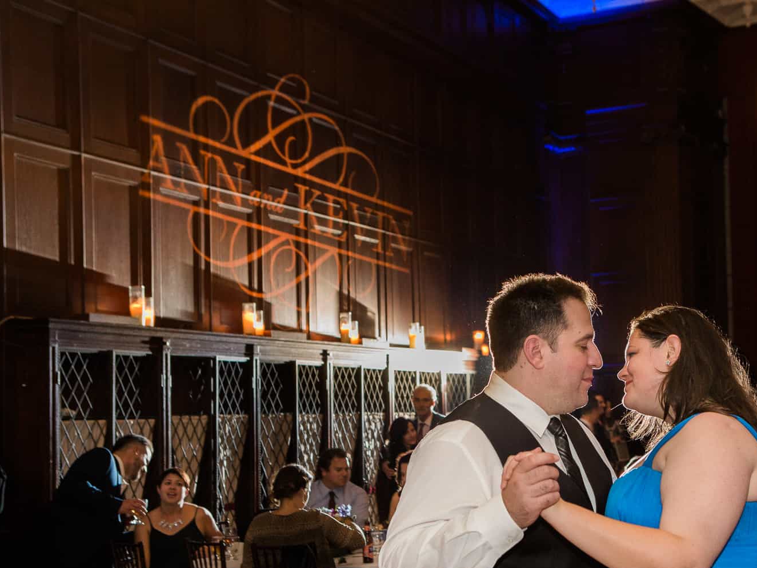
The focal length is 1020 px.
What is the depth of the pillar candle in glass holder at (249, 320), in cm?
671.5
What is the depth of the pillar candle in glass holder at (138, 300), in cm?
586.3
